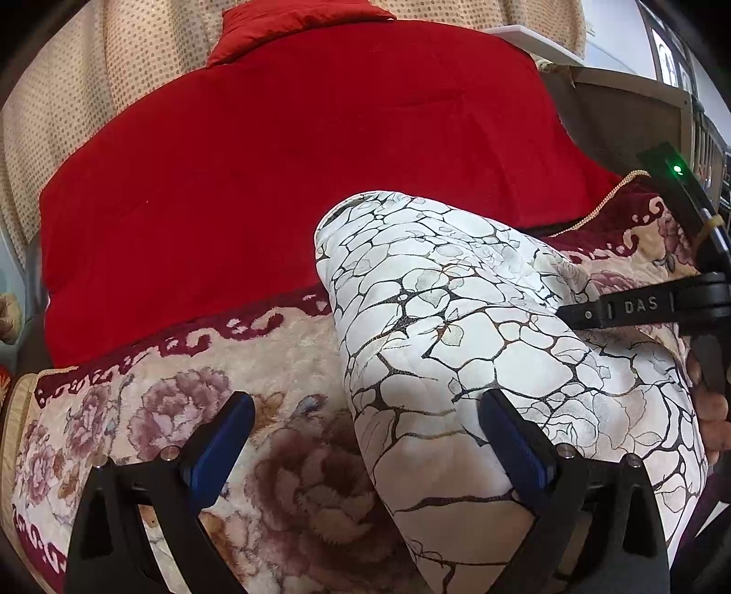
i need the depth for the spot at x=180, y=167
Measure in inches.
Approx. 14.6 in.
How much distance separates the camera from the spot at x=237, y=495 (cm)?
Approx. 16.3 cm.
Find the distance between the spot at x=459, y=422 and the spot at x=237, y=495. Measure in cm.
Approx. 17.8 cm.
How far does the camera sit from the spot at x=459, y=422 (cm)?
Approx. 8.9 cm.
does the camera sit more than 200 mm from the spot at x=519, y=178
Yes.
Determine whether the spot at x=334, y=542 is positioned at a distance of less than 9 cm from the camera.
No.
